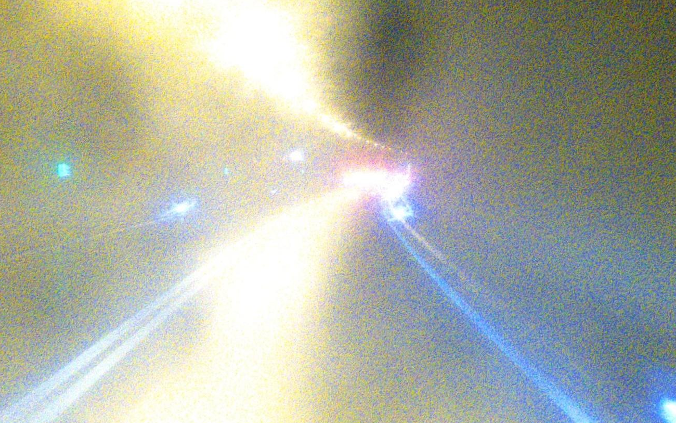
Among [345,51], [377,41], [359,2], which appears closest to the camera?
[359,2]

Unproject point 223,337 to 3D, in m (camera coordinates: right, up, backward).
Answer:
(-1.04, -1.09, -7.65)

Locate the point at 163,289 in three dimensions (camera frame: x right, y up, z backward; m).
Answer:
(-2.09, -0.89, -10.03)

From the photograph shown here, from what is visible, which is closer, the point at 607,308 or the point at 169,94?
the point at 607,308

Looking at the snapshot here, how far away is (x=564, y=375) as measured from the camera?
650cm

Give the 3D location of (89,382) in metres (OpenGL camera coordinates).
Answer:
(-1.78, -1.16, -6.04)

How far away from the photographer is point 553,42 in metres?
12.5

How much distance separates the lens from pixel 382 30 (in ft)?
70.3

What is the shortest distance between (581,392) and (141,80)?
23571 millimetres

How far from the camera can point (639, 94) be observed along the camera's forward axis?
918 centimetres

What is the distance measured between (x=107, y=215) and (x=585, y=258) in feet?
57.2

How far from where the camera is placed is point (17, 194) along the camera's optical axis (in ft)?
61.5

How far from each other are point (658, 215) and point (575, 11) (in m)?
3.66

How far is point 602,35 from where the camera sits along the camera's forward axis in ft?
33.9

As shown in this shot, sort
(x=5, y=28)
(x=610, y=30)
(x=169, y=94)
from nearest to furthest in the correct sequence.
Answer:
(x=610, y=30)
(x=5, y=28)
(x=169, y=94)

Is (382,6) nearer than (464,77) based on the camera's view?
Yes

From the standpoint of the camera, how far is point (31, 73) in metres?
18.7

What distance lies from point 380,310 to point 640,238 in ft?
9.60

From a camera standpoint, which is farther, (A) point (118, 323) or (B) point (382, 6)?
(B) point (382, 6)

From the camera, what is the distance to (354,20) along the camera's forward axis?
67.8 feet

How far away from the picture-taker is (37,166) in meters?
19.8

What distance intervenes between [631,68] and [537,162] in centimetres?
399

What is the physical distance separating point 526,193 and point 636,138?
5.36 meters
